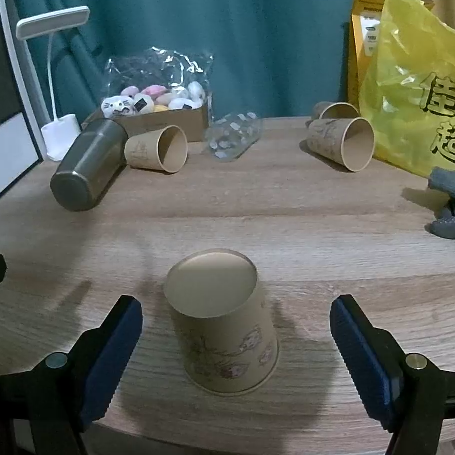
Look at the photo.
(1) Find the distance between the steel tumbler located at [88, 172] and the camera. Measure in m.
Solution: 0.38 metres.
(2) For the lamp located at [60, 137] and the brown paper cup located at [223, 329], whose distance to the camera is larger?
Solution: The lamp, by depth.
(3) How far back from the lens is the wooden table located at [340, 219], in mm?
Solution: Around 321 millimetres.
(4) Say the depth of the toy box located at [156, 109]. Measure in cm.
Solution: 53 centimetres, roughly.
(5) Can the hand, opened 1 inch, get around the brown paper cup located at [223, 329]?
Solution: no
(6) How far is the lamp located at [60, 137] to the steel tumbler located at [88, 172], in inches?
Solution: 12 inches or so.
